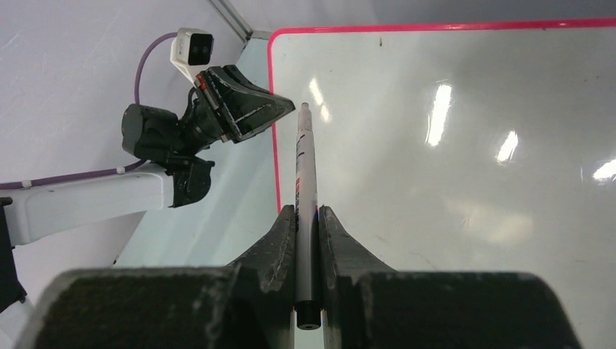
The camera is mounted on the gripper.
**Which sits further from the lens, the point at (62,145) or the point at (590,105)?**
the point at (62,145)

**Find out if the point at (304,47) is farther than 90 centimetres from the camera
(yes/no)**
no

**Taking 50 centimetres as the threshold, is the point at (213,55) beyond it from the camera? (yes/no)**
yes

**Checking: how far is the point at (582,233) from my camera right now? Roughly is fine. Spell it out.**
twenty-six centimetres

**Which has the larger distance to the camera, the point at (596,71) or the point at (198,207)?**
the point at (198,207)

